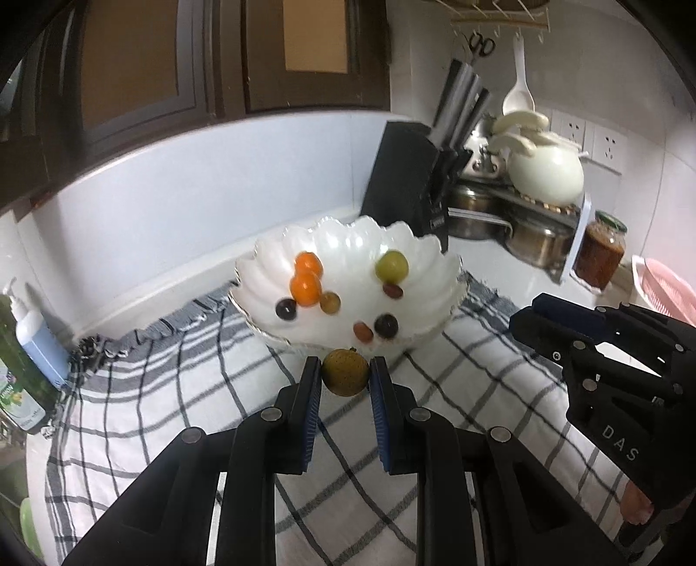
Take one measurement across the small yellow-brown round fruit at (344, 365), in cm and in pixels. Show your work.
Physical span ≈ 2.2 cm
Edge pixels: (344, 349), (346, 396)
Apparent span = √((346 − 344)² + (396 − 349)²) = 47 px
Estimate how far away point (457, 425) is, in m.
0.214
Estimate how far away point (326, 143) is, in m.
0.419
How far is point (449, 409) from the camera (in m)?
0.230
